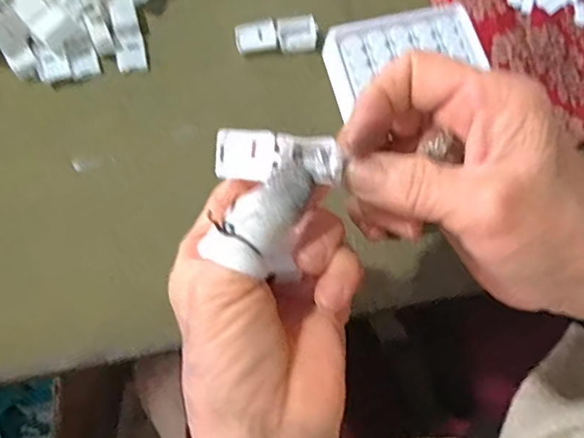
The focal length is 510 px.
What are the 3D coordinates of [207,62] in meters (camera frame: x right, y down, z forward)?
(-0.060, -0.111, 0.365)

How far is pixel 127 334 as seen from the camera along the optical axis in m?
0.305

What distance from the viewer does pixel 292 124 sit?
35.4 centimetres

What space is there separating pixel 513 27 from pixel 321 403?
30.6cm

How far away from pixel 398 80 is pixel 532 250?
0.260 ft

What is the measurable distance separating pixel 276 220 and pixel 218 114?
18.8 centimetres

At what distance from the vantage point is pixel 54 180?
327mm

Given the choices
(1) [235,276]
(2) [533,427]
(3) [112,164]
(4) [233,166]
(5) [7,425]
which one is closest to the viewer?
(1) [235,276]

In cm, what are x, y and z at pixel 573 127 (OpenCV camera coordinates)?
(18.6, -6.0, 34.1)

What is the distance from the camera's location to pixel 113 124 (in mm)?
343

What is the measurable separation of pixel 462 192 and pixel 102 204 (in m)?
0.233

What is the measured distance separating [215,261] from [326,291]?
0.046 meters

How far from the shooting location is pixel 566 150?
18.1 cm

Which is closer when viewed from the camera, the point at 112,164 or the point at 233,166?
the point at 233,166

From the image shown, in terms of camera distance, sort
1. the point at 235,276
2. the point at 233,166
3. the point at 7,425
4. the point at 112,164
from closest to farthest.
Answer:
1. the point at 235,276
2. the point at 233,166
3. the point at 112,164
4. the point at 7,425

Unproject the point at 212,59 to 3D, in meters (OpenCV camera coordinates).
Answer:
(-0.056, -0.114, 0.366)

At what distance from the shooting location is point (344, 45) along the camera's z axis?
338 millimetres

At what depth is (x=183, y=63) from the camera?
0.362m

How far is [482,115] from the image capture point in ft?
0.603

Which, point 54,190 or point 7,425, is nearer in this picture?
point 54,190

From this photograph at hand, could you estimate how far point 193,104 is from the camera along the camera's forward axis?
35.6 centimetres

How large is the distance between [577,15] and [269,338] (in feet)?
1.115

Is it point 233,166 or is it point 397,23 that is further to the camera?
point 397,23
